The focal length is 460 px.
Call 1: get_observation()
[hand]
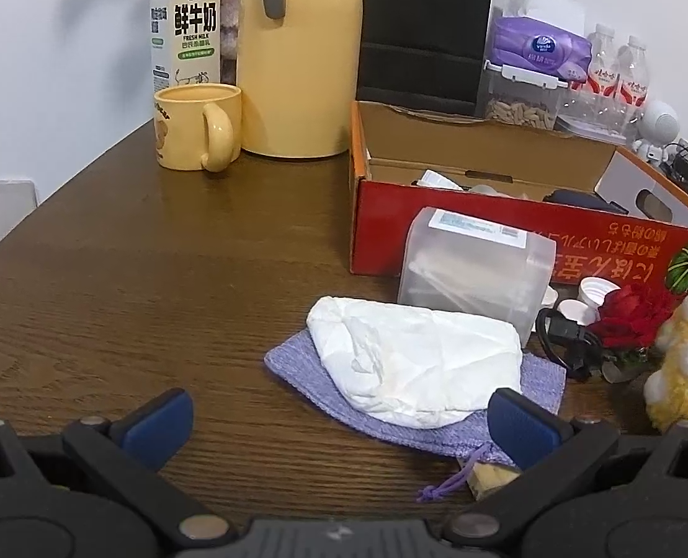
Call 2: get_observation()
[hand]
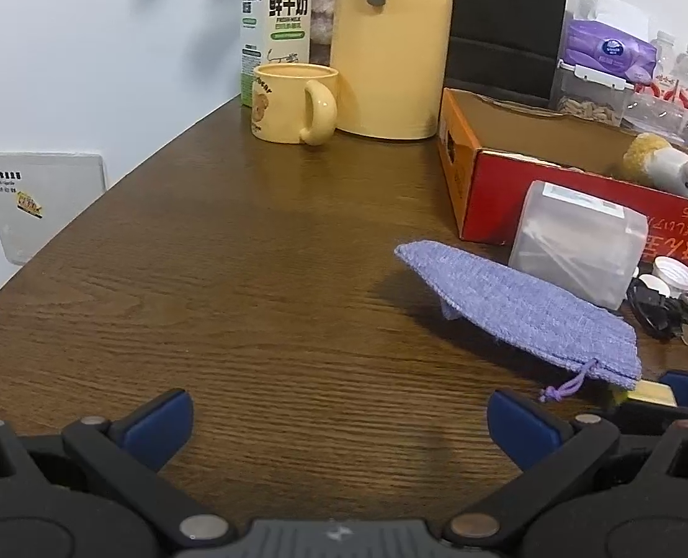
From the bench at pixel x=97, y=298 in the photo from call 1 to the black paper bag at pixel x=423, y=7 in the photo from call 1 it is 517 mm.
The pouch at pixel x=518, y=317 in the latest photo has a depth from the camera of 226 mm.
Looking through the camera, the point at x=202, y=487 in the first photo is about 177 mm away.
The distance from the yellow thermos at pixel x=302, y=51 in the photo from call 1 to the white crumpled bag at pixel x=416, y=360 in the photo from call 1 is 352 mm.
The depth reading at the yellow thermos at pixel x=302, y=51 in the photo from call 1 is 432 mm.
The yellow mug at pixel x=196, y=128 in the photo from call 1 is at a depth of 427 mm.
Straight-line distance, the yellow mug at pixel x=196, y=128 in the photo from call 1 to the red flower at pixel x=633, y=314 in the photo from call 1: 408 mm.
